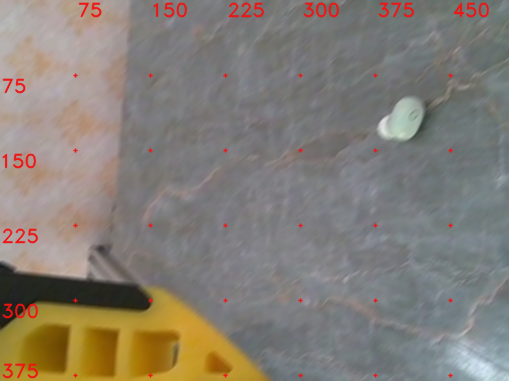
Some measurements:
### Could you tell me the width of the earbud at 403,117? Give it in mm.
17 mm

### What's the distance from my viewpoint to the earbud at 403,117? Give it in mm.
243 mm

